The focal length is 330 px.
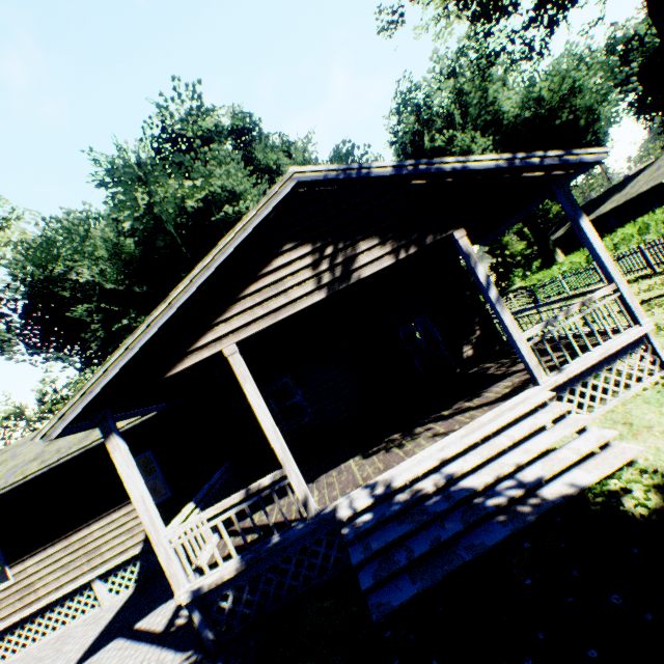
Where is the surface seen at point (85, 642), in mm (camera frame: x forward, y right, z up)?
(8336, -6187, -7802)

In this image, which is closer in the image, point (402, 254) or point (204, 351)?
point (204, 351)

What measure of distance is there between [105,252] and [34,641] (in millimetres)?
16647

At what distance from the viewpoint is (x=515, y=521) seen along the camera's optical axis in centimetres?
468

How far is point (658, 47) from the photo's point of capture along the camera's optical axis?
112 ft

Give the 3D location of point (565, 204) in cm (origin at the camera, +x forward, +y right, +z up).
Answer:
(693, 488, 265)

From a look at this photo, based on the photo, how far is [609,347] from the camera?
648cm

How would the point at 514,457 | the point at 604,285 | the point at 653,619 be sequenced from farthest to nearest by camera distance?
the point at 604,285 > the point at 514,457 > the point at 653,619

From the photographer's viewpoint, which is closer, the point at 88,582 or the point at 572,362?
the point at 572,362

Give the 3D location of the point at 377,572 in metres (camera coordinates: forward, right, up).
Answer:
(4.80, 0.65, -3.47)

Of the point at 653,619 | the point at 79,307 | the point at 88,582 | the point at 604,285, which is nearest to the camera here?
the point at 653,619

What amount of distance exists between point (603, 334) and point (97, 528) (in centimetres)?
1488

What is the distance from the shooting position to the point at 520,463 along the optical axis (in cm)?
525

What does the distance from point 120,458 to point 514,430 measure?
692 cm

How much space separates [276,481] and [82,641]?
6055 mm

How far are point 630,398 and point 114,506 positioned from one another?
45.0ft

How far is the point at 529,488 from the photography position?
16.1ft

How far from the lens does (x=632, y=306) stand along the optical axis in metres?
6.71

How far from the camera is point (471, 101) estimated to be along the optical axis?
30391 mm

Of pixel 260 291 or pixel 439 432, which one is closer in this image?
pixel 260 291

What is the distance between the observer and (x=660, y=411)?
565cm

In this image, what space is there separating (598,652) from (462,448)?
299cm

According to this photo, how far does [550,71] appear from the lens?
2806 cm
